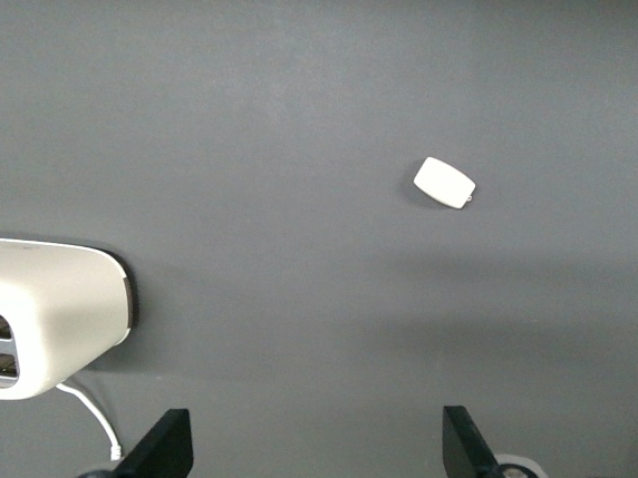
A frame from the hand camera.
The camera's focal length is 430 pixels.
Q1. How much jaw opening does the bun require? A rough figure will do.
A1. 4 cm

Q2. How far does the bun extend at its longest? A rough figure will do.
A2. 7 cm

Q3. how far away is the bun from the camera in this shot
A rough figure will do.
A3. 47 cm

Q4. Find the depth of the white appliance. A rough figure will do.
A4. 43 cm

